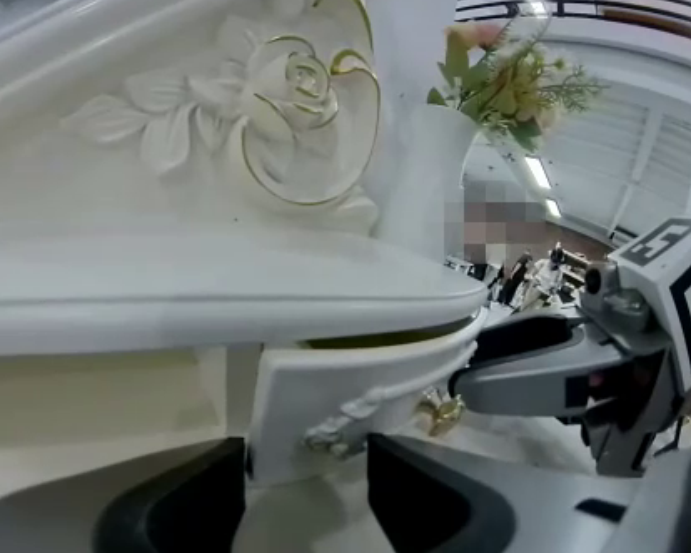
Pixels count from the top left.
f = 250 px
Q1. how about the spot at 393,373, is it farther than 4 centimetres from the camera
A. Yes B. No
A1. A

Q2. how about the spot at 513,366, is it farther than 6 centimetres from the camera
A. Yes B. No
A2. A

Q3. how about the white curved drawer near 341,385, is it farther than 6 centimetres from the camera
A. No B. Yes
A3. B

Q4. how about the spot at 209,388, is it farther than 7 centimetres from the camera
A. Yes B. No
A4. A

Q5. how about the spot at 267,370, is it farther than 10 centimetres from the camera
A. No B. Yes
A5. A

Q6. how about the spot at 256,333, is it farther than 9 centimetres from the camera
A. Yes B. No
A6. B

